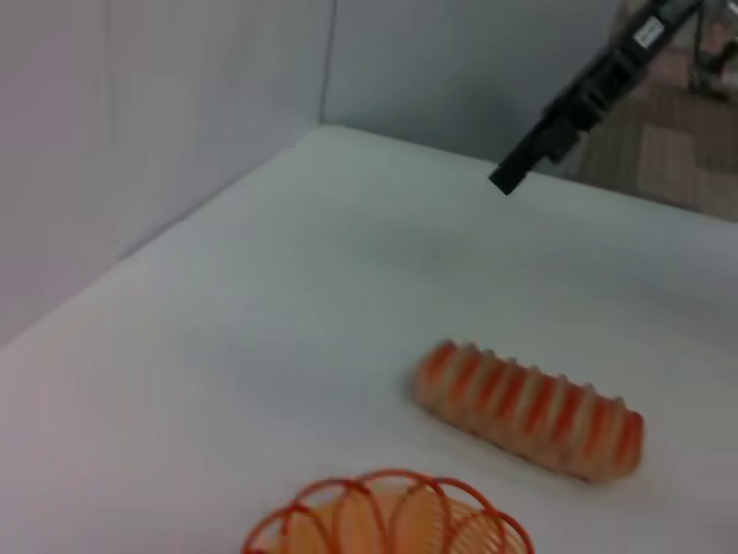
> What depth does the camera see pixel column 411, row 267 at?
about 58.7 centimetres
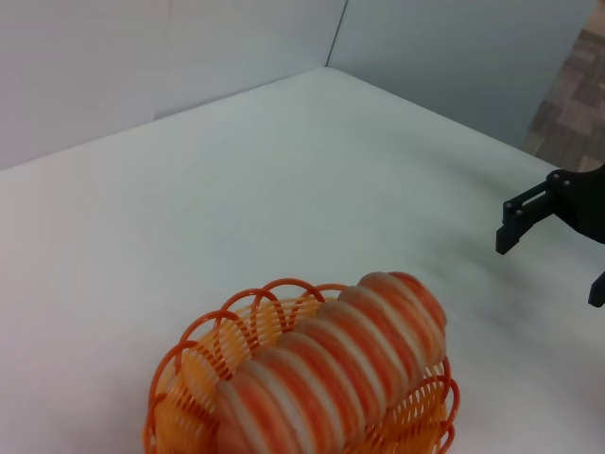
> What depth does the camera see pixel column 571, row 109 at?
about 302.0 centimetres
